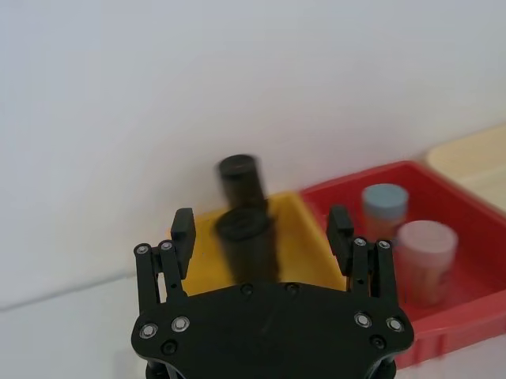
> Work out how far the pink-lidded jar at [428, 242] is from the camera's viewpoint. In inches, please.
Estimated at 11.9 inches.
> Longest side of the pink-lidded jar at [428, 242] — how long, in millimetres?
About 90 millimetres, I think.
